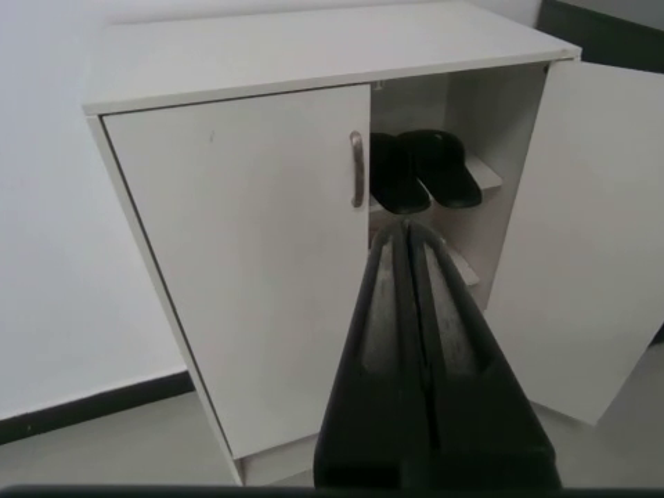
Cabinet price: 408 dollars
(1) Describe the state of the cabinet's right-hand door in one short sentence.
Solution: The right-hand door is swung open.
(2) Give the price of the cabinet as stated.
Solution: 408 dollars
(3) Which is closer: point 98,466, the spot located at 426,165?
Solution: spot located at 426,165
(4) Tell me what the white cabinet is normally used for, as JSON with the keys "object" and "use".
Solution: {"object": "white cabinet", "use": "storing items"}
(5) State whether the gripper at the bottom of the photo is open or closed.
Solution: The gripper is closed, with its fingers together.
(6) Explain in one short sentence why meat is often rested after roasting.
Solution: Resting lets the meat hold on to more of its juices when it is cut.
